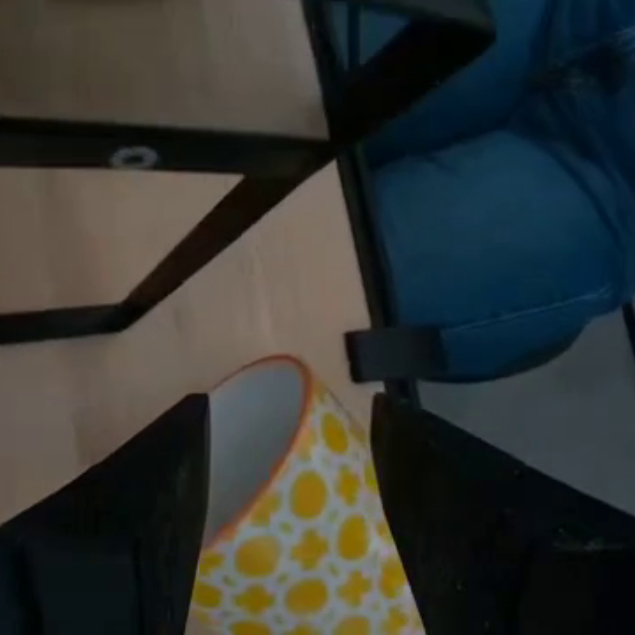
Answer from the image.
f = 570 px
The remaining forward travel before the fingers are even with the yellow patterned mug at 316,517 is 3.2cm.
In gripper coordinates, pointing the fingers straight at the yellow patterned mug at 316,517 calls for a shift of 0.9cm right and 4.8cm down.
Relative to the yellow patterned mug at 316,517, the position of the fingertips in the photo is higher.
